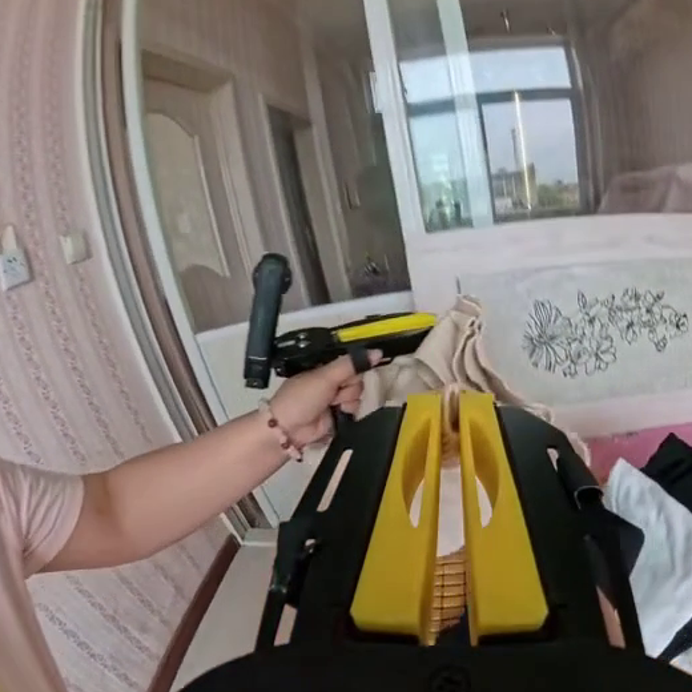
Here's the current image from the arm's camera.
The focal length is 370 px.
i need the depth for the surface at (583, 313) Roughly 705 mm.
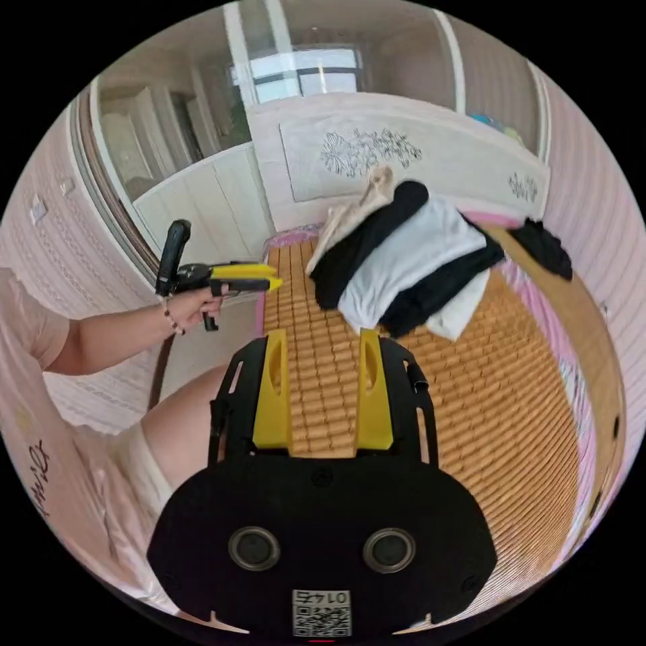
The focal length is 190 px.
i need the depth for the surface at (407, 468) Roughly 44 mm.
